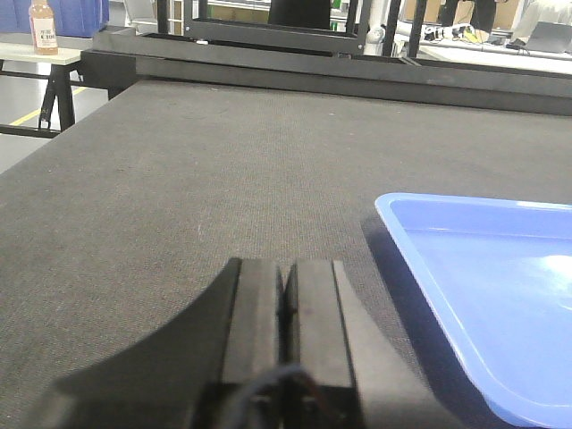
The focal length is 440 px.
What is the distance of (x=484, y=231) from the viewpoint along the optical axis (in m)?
0.448

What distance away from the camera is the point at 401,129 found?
2.577 ft

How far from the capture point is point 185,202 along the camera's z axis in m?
0.460

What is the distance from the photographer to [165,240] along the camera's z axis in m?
0.386

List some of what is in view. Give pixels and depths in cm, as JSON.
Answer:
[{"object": "tray", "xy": [487, 285], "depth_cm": 37.0}, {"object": "bottle", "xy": [43, 27], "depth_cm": 129.0}]

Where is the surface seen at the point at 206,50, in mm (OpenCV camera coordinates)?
(-145, -305, 938)

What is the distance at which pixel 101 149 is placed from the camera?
574 millimetres

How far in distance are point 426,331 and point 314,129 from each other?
478mm

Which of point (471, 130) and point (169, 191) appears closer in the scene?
point (169, 191)

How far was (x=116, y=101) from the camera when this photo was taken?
78.4 cm

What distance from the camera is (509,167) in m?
0.654

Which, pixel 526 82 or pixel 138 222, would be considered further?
pixel 526 82

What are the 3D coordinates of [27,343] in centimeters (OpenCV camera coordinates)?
(-14.8, 8.9, 26.5)

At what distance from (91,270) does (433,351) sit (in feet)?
0.827

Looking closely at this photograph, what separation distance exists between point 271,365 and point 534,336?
313mm

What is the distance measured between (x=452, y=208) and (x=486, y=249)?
49 millimetres

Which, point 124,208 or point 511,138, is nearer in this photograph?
point 124,208

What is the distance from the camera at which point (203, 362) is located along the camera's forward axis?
0.224 ft
